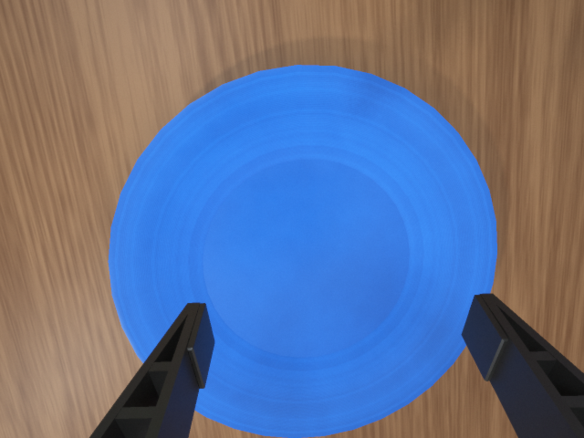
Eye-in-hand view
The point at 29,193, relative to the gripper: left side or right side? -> Left
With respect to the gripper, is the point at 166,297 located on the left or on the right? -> Left
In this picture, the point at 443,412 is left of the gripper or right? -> Right
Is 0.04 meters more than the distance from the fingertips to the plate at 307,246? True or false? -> False
